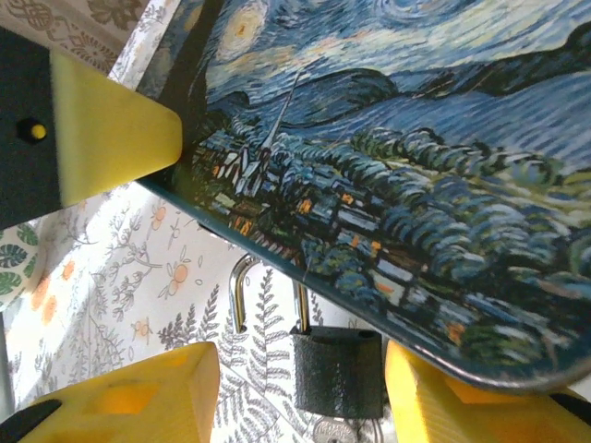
As viewed by the camera, the gripper fingers sit, relative to the padlock, on the left.
Best lateral move for the gripper to clear the blue painted tin near [416, 138]: left.
In image terms, the vertical direction the padlock must move to reach the blue painted tin near [416, 138] is up.
toward the padlock, the camera-relative depth direction for the blue painted tin near [416, 138]: farther
